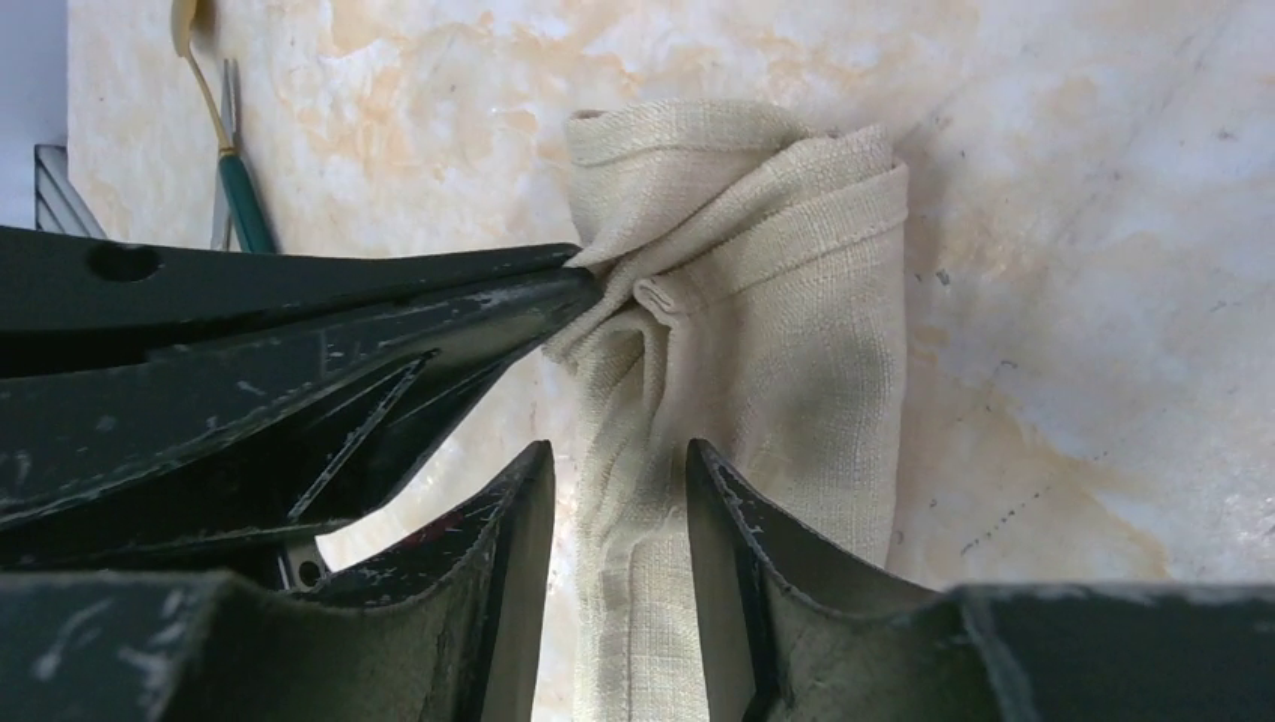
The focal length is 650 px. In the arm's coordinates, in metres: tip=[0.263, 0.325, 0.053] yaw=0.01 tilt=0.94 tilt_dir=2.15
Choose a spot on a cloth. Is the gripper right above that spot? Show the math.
Cloth: pixel (737, 346)
Going straight down, the gripper lands at: (637, 449)
Offset right in the image ≈ 0.022 m
Offset up in the image ≈ 0.025 m
Image right, in the arm's axes = (cos(yaw), sin(yaw)) = (cos(0.01), sin(0.01)) = (1.000, 0.010)
Image up, in the arm's axes = (-sin(yaw), cos(yaw)) = (-0.010, 1.000)
Move = offset right * image right + offset up * image up = 0.022 * (1.000, 0.010) + 0.025 * (-0.010, 1.000) = (0.022, 0.025) m
Target = tip + move = (0.263, 0.325) + (0.022, 0.025) = (0.285, 0.350) m
Length of the move = sqrt(0.022^2 + 0.025^2) = 0.033 m
Lined up (within 0.02 m)? 0.033 >= 0.02, so no
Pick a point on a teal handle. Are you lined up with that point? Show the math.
Teal handle: pixel (236, 181)
Going straight down, the gripper lands at: (637, 449)
Offset right in the image ≈ -0.250 m
Offset up in the image ≈ 0.088 m
Image right, in the arm's axes = (cos(yaw), sin(yaw)) = (cos(0.01), sin(0.01)) = (1.000, 0.010)
Image up, in the arm's axes = (-sin(yaw), cos(yaw)) = (-0.010, 1.000)
Move = offset right * image right + offset up * image up = -0.250 * (1.000, 0.010) + 0.088 * (-0.010, 1.000) = (-0.251, 0.085) m
Target = tip + move = (0.263, 0.325) + (-0.251, 0.085) = (0.012, 0.410) m
Length of the move = sqrt((-0.251)^2 + 0.085^2) = 0.265 m
Lined up (within 0.02 m)? 0.265 >= 0.02, so no
